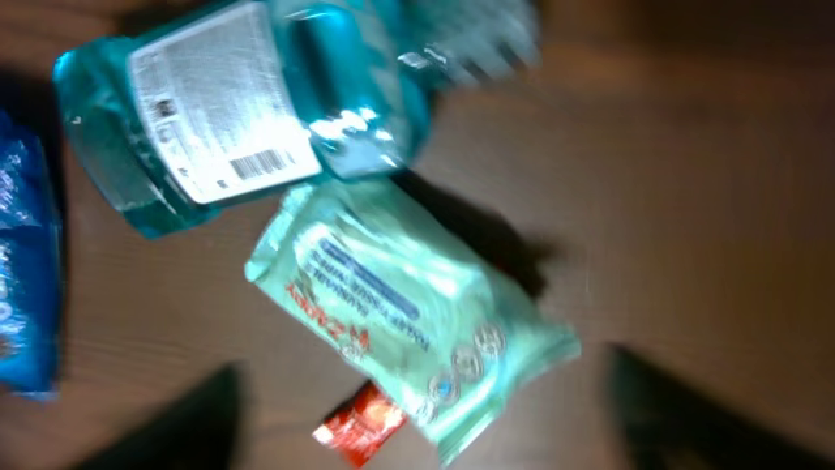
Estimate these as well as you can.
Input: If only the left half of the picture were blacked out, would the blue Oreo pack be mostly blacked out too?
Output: Yes.
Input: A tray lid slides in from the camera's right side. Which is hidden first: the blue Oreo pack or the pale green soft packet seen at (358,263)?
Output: The pale green soft packet.
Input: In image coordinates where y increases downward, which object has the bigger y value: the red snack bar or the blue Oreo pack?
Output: The red snack bar.
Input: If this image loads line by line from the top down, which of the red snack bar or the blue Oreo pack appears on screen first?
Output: The blue Oreo pack.
